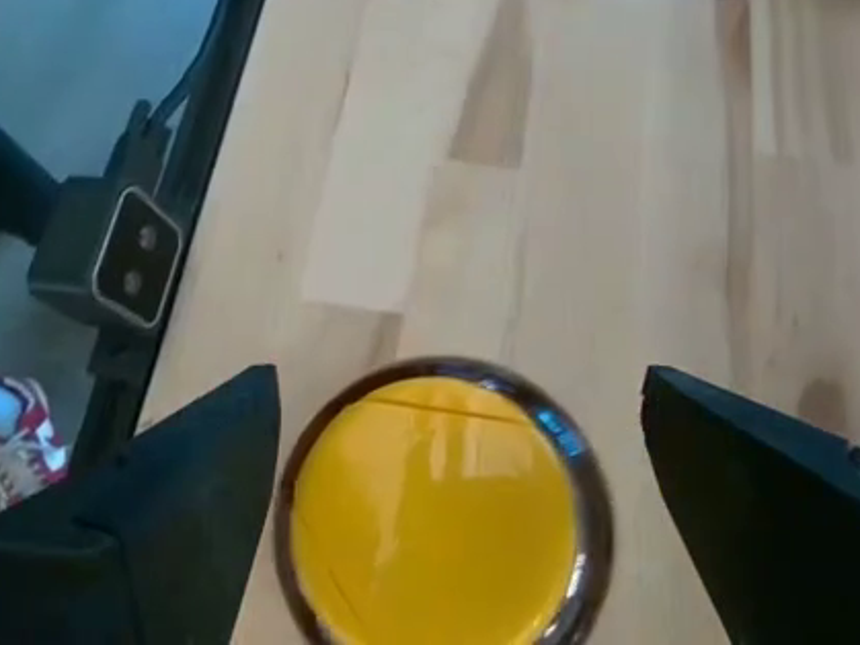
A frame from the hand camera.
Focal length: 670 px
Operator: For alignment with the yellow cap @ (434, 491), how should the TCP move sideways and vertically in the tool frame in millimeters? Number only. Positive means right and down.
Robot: -7, 15
